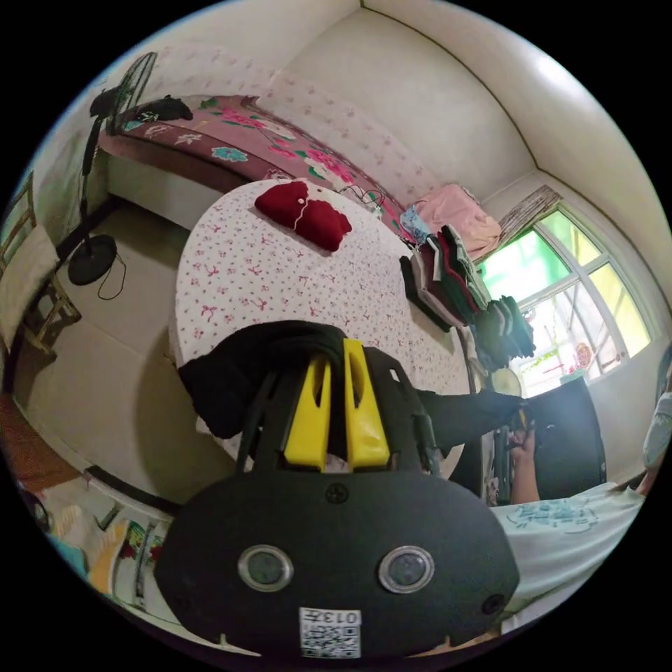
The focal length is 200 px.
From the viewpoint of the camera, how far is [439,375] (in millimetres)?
668

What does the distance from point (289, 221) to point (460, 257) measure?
55.0 centimetres

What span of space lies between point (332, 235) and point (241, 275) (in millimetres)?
270

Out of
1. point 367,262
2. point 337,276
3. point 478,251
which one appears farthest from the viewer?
point 478,251

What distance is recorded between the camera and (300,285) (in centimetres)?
40.9

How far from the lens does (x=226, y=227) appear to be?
339 millimetres

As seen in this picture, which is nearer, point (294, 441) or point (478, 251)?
point (294, 441)

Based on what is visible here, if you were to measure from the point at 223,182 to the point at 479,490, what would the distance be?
1760 mm

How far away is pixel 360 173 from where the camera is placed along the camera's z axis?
1.686m

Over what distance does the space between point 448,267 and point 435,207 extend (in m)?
1.907

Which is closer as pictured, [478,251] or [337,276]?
[337,276]

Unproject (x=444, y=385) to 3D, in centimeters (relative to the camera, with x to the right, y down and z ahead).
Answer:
(40.1, 16.7, 67.0)

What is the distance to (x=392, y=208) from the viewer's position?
5.543ft

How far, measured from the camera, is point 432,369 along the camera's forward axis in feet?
2.129

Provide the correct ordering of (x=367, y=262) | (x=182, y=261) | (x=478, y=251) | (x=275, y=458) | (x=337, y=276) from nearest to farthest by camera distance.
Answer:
(x=275, y=458), (x=182, y=261), (x=337, y=276), (x=367, y=262), (x=478, y=251)

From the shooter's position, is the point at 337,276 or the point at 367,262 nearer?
the point at 337,276

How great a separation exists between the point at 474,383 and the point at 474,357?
0.463 feet

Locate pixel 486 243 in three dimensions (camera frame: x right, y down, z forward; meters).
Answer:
(1.497, -0.980, 1.511)

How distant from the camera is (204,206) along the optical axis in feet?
2.233

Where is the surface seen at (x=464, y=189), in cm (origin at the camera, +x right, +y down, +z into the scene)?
(153.6, -185.0, 167.7)

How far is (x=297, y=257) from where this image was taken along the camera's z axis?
436 millimetres

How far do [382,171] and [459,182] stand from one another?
3.288ft

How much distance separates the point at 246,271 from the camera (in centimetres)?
33.8
